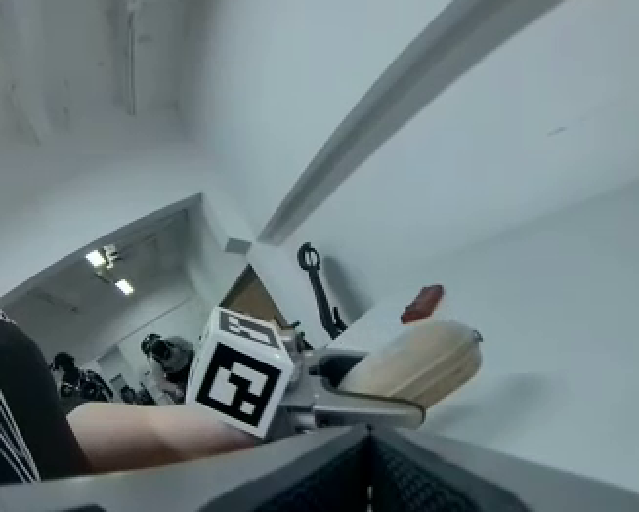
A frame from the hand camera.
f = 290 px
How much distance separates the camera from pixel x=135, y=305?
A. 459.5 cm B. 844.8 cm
A
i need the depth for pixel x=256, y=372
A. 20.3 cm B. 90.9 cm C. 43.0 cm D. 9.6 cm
A
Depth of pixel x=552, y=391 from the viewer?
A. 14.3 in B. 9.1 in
B
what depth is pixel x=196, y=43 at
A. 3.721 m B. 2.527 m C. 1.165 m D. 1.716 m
D
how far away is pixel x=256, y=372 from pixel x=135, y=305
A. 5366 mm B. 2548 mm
A
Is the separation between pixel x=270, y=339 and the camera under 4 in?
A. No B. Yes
A
